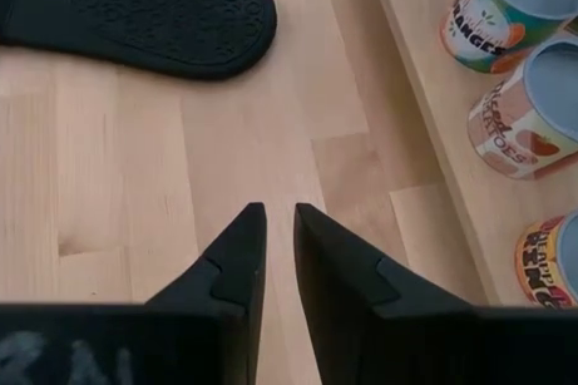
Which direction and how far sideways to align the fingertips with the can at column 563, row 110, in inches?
Best guess: 6.2 in to the right.

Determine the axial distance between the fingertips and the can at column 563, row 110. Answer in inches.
Something like 4.4 in.

